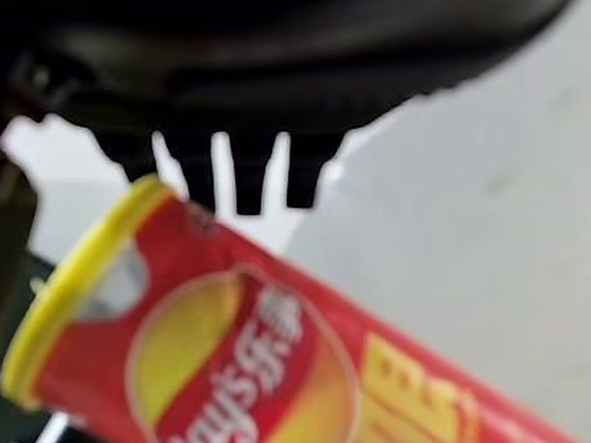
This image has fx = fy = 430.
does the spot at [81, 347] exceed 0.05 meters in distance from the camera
yes
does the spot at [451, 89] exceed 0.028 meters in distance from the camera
yes
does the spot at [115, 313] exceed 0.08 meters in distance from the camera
yes
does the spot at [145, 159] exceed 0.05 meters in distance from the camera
yes
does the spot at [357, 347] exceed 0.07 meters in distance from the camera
yes
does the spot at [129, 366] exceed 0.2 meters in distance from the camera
no
